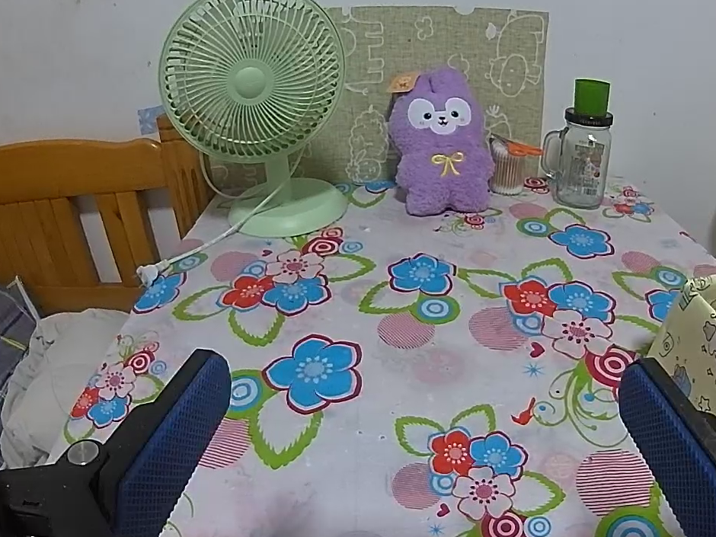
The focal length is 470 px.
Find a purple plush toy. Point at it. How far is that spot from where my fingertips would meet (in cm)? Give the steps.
Where the fingertips would meet: at (420, 342), depth ≈ 13.1 cm
Purple plush toy: at (436, 126), depth ≈ 63.9 cm
Forward = object depth - fingertip depth = 63.9 - 13.1 = 50.8 cm
Right of the fingertips ≈ 2.0 cm
Down from the fingertips ≈ -16.4 cm
Straight-line distance = sqrt(forward^2 + right^2 + down^2) = sqrt(50.8^2 + 2.0^2 + (-16.4)^2) = 53.4 cm
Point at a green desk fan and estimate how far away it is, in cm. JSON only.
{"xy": [254, 60], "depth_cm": 45.4}
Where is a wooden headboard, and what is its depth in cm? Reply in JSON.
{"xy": [33, 177], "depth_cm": 64.2}
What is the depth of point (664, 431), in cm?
8.2
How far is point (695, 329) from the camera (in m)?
0.290
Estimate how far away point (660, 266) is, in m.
0.517
